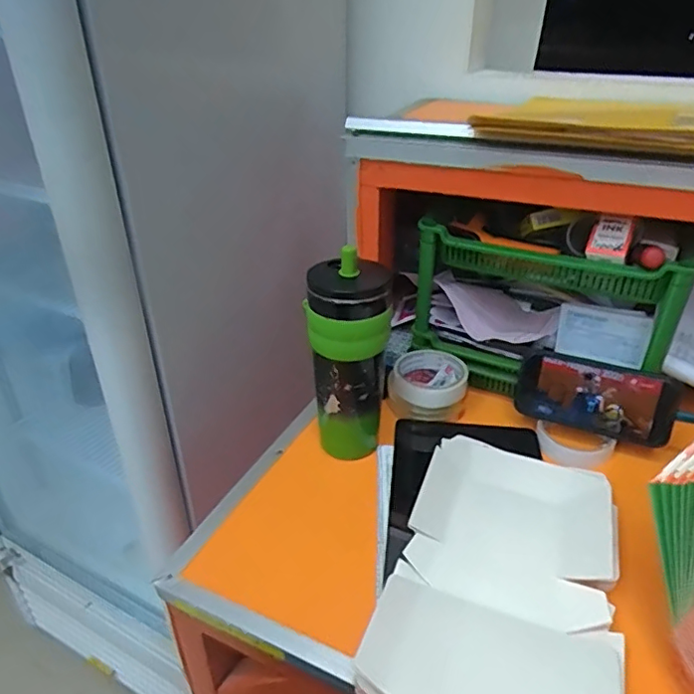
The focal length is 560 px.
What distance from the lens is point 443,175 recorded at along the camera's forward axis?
0.606m

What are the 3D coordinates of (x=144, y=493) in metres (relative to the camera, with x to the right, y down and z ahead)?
(-0.398, 0.288, 1.102)

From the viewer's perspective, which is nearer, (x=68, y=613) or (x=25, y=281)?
(x=25, y=281)

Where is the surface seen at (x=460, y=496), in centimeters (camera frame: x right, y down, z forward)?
(10.9, 14.4, 53.8)

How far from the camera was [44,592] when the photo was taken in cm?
110.6

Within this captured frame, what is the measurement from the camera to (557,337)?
2.349 ft

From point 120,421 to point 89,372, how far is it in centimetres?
11.0

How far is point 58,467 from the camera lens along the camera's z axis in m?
1.070

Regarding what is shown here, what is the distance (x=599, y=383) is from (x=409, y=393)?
214 millimetres

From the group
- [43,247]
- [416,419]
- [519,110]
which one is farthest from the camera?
[43,247]

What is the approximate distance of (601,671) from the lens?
40.4cm

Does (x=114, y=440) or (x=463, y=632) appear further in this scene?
(x=114, y=440)

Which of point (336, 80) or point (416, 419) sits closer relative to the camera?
point (416, 419)

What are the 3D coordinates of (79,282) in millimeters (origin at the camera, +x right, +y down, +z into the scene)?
(-423, -101, 885)

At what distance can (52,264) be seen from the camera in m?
0.862

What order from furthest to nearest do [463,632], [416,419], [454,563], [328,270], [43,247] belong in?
[43,247], [416,419], [328,270], [454,563], [463,632]

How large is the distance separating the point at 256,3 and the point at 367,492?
0.617m

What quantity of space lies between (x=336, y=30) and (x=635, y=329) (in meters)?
0.647

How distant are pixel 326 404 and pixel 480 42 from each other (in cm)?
64.4

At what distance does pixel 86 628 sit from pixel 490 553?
0.959 m

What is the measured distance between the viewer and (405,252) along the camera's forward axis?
2.532 feet

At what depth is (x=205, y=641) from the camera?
55.3 cm

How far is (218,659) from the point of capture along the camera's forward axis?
56.6cm
